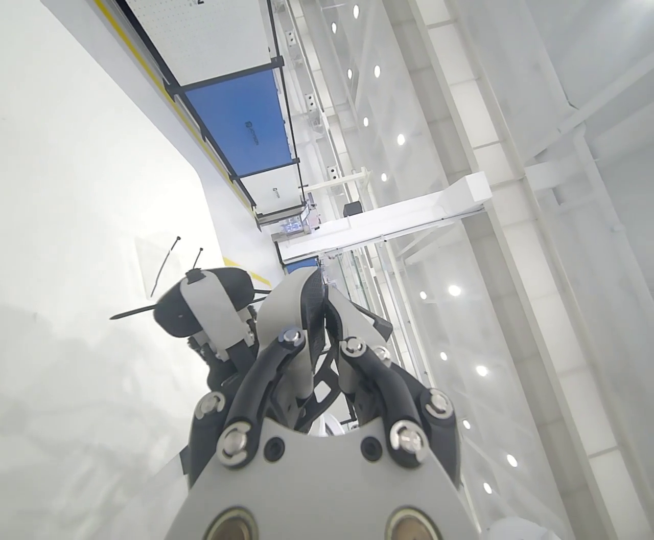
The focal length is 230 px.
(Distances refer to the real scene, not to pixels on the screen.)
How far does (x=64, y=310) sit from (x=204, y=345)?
16.3cm

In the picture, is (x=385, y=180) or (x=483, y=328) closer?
(x=483, y=328)

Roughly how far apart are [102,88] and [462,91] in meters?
4.31

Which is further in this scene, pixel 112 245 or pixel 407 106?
pixel 407 106

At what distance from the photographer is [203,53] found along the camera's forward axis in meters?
1.40

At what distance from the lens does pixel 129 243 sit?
30.1cm

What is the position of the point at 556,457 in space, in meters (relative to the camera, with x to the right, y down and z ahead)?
(3.068, 2.357, 2.974)

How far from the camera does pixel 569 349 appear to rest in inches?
106.35

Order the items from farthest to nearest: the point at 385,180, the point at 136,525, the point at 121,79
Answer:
the point at 385,180
the point at 121,79
the point at 136,525

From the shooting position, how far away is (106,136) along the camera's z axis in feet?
1.02

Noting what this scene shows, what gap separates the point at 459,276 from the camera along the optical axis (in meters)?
3.68

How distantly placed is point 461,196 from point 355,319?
371.2 centimetres

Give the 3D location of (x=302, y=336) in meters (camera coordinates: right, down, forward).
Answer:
(-0.007, 0.024, 0.089)

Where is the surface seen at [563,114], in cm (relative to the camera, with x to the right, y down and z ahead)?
(264.6, -178.5, 250.9)

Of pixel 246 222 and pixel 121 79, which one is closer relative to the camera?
pixel 121 79

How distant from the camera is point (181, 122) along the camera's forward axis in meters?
1.62

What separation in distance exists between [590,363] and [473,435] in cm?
233.0

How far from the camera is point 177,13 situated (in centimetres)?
123.7

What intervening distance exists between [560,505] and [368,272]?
4226mm

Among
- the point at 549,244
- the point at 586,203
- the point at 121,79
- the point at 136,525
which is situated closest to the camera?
the point at 136,525

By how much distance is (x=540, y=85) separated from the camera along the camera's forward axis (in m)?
2.62

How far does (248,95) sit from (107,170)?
1.82 m

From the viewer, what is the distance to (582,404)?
262.6 cm
